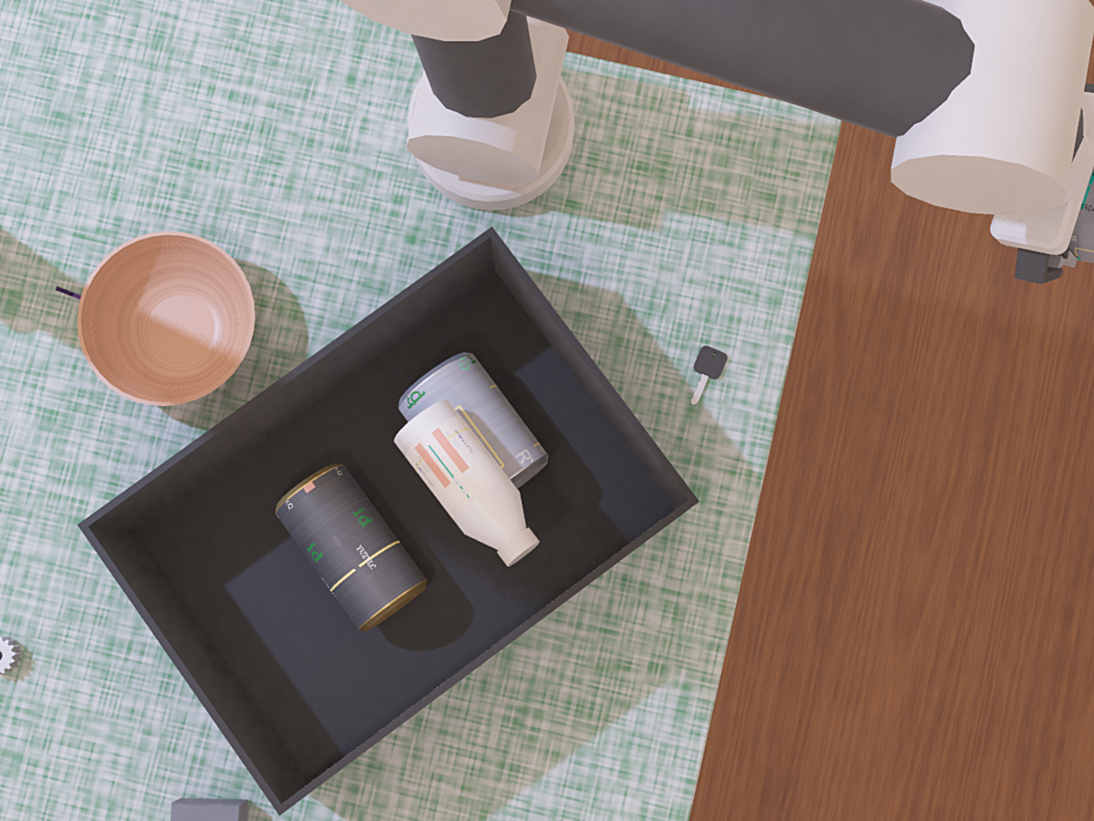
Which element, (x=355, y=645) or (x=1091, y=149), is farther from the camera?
(x=355, y=645)

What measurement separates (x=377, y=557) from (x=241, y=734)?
16.5cm

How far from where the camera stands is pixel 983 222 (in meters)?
2.174

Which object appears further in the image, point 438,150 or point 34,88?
point 34,88

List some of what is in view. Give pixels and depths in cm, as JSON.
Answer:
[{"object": "can", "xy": [350, 545], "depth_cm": 110.6}, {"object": "bottle", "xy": [467, 480], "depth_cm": 105.5}]

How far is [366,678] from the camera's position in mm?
1158

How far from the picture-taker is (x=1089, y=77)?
7.233 ft

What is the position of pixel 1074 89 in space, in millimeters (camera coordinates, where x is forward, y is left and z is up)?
(850, -313, 190)

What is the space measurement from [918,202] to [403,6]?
58.66 inches

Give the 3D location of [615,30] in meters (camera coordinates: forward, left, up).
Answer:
(0.839, -0.040, 0.222)

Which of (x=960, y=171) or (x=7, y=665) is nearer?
(x=960, y=171)

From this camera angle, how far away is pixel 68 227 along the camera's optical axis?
121.0 cm

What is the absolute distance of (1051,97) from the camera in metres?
0.837

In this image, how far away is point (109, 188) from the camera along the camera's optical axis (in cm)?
121.5

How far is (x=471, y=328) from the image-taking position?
119.6 centimetres

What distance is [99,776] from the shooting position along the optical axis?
1151 millimetres

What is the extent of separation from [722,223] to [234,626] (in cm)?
52.4

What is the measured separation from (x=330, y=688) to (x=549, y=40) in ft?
1.773
